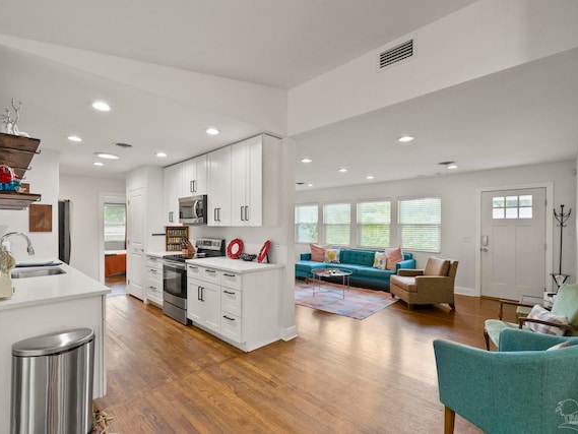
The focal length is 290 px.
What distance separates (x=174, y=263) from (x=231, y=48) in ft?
10.0

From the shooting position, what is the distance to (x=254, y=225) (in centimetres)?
343

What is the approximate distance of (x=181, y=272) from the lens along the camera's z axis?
13.1ft

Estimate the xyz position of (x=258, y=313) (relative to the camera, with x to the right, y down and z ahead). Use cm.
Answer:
(-34, 107, 319)

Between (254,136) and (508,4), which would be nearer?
(508,4)

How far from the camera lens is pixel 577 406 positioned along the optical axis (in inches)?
51.6

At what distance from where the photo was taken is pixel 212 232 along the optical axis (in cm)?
477

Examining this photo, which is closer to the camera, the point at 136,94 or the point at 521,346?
the point at 521,346

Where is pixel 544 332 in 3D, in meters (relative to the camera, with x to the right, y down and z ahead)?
(2.17, 0.98, 2.46)

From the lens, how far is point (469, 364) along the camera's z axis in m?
1.50

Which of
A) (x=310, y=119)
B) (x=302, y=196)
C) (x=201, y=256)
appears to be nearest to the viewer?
(x=310, y=119)

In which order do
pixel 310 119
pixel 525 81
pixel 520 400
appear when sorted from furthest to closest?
pixel 310 119, pixel 525 81, pixel 520 400

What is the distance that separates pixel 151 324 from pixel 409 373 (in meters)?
3.27

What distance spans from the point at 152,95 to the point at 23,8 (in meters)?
0.85

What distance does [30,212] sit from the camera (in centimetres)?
397

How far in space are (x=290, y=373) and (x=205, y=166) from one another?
2968 mm

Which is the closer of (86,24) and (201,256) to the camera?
(86,24)

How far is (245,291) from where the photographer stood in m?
3.08

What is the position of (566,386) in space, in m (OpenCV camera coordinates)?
(1.26, 0.77, 1.31)

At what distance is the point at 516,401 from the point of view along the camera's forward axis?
1.36 meters

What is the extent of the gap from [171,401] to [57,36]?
8.84 feet

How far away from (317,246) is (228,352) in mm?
4815

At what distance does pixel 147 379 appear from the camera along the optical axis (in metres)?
2.56
